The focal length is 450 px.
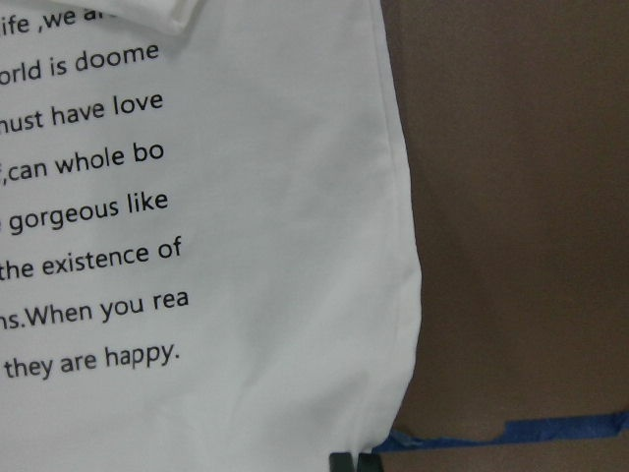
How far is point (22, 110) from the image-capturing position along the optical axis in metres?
0.206

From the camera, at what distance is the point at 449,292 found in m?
0.196

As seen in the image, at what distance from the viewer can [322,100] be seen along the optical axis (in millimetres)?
199

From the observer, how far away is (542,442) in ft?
0.634

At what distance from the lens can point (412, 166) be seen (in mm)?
198

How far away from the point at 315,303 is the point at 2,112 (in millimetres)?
167

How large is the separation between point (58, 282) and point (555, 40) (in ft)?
0.797

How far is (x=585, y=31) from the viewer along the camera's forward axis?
194 millimetres

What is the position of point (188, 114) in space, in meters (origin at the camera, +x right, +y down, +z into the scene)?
(-0.056, -0.053, 0.201)

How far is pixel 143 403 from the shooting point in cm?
20.2

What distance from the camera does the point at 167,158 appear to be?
201 millimetres

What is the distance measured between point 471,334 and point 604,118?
0.108 meters

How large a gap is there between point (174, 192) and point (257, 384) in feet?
0.301

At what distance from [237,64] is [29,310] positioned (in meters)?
0.145

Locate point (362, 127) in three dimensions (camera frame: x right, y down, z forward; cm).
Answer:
(2.0, -4.7, 19.7)

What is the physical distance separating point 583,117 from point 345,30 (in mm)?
108

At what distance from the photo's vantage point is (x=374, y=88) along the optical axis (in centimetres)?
19.7

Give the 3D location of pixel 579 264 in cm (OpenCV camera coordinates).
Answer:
(11.2, 1.3, 19.3)
